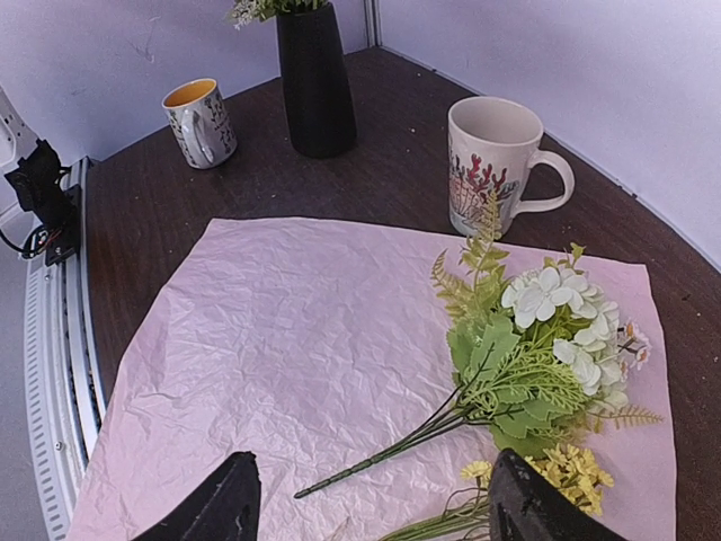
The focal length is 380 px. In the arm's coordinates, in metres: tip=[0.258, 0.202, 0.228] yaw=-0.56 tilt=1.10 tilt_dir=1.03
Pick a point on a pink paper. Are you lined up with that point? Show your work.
Pink paper: pixel (291, 346)
Going straight down, the gripper lands at: (385, 511)
Error right in the picture ≈ -0.084 m
Error up in the picture ≈ 0.149 m
Picture right, in the arm's axes = (cos(yaw), sin(yaw)) = (cos(-0.56), sin(-0.56)) = (0.847, -0.531)
Picture up, in the arm's axes = (-sin(yaw), cos(yaw)) = (0.531, 0.847)
Move = error right · picture right + error up · picture up = -0.084 · (0.847, -0.531) + 0.149 · (0.531, 0.847) = (0.008, 0.171) m
Target = tip + move = (0.258, 0.202) + (0.008, 0.171) = (0.266, 0.373) m
Distance to move = √(0.008² + 0.171²) = 0.171 m
Lined up (within 0.02 m)? 0.171 ≥ 0.02, so no
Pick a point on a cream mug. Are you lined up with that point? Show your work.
Cream mug: pixel (484, 145)
Going straight down, the gripper lands at: (385, 511)
Error right in the picture ≈ 0.099 m
Error up in the picture ≈ 0.262 m
Picture right, in the arm's axes = (cos(yaw), sin(yaw)) = (cos(-0.56), sin(-0.56)) = (0.847, -0.531)
Picture up, in the arm's axes = (-sin(yaw), cos(yaw)) = (0.531, 0.847)
Move = error right · picture right + error up · picture up = 0.099 · (0.847, -0.531) + 0.262 · (0.531, 0.847) = (0.223, 0.169) m
Target = tip + move = (0.258, 0.202) + (0.223, 0.169) = (0.481, 0.371) m
Distance to move = √(0.223² + 0.169²) = 0.280 m
Lined up (within 0.02 m)? 0.280 ≥ 0.02, so no
